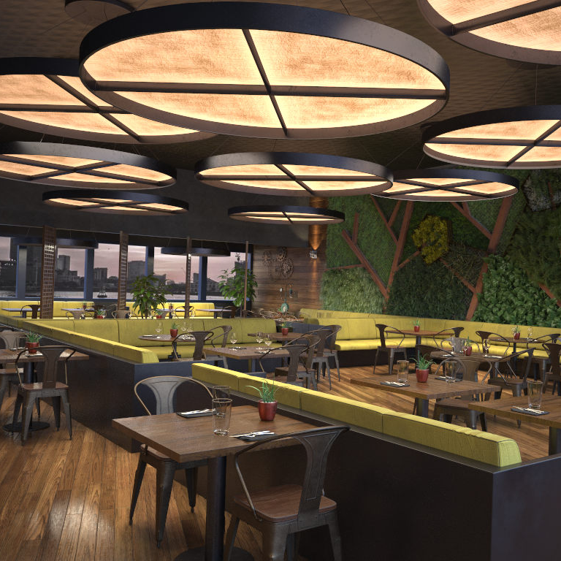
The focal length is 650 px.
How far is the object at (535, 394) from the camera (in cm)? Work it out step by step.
Endpoints: (535, 380), (533, 408)
Physical span ≈ 19.6 cm
Span in the image = √((535 - 533)² + (408 - 380)²) = 28 px
Depth = focal length · physical span / span in the image = 650 · 19.6 / 28 = 455.0 cm
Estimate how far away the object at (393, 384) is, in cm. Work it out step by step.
Endpoints: (380, 383), (409, 385)
Physical span ≈ 24.1 cm
Span in the image = √((409 - 380)² + (385 - 383)²) = 29 px
Depth = focal length · physical span / span in the image = 650 · 24.1 / 29 = 540.2 cm
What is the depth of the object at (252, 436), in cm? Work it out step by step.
Endpoints: (233, 437), (272, 431)
Physical span ≈ 20.5 cm
Span in the image = √((272 - 233)² + (437 - 431)²) = 39 px
Depth = focal length · physical span / span in the image = 650 · 20.5 / 39 = 341.7 cm
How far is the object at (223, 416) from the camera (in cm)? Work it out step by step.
Endpoints: (222, 398), (221, 435)
Physical span ≈ 19.4 cm
Span in the image = √((222 - 221)² + (435 - 398)²) = 37 px
Depth = focal length · physical span / span in the image = 650 · 19.4 / 37 = 340.8 cm
